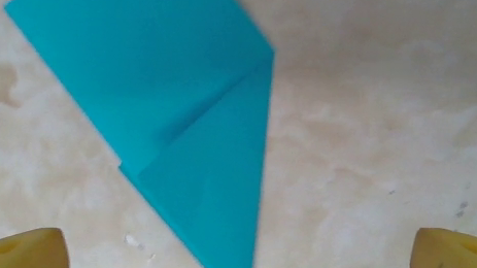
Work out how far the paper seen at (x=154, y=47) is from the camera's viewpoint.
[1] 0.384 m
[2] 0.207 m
2
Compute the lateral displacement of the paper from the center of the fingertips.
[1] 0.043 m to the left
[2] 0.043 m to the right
1
